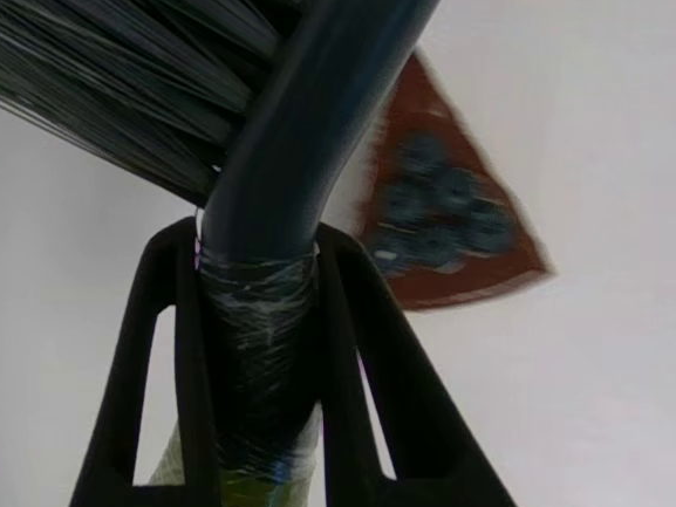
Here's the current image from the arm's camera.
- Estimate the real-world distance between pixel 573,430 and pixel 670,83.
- about 0.134 meters
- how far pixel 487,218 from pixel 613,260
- about 0.074 meters
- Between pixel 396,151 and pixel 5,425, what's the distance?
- about 0.212 meters
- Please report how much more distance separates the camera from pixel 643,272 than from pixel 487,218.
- about 0.048 meters
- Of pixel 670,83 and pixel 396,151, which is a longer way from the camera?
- pixel 670,83
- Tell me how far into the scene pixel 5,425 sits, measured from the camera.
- about 0.321 meters
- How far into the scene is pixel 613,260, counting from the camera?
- about 0.306 meters
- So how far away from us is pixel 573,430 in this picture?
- about 0.310 meters
